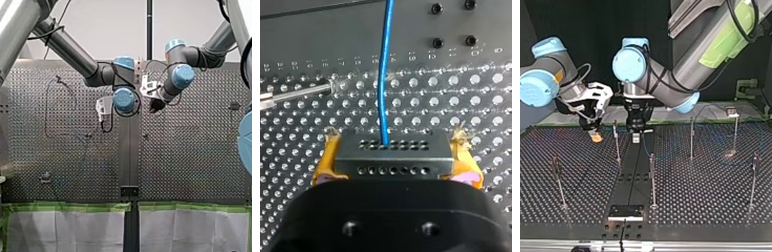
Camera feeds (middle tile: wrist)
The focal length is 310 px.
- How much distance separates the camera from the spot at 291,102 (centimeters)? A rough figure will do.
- 38 cm
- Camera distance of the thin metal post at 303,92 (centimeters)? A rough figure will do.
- 31 cm
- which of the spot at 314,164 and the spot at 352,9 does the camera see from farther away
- the spot at 314,164
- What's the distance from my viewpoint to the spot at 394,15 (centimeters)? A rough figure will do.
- 31 cm
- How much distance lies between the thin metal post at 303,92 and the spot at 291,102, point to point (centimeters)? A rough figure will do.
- 8 cm
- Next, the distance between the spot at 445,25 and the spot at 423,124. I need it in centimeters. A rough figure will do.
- 10 cm
